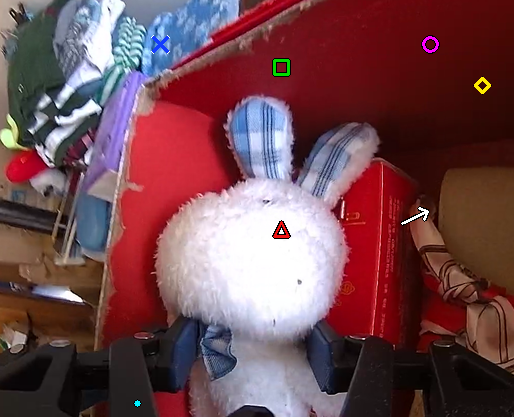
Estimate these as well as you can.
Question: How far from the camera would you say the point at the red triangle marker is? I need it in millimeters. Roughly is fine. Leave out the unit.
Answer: 122

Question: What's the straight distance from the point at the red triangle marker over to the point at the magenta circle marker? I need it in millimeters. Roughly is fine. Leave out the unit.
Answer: 79

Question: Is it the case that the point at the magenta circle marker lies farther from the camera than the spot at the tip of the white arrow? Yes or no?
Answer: no

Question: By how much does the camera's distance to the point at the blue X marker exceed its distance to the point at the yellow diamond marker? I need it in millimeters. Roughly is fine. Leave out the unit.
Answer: 448

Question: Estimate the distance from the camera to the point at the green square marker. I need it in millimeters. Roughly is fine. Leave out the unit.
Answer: 140

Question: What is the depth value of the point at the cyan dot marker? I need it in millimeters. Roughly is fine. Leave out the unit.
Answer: 63

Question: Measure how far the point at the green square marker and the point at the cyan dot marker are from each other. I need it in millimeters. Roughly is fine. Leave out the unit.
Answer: 123

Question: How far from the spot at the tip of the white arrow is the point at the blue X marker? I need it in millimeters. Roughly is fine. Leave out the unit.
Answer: 538

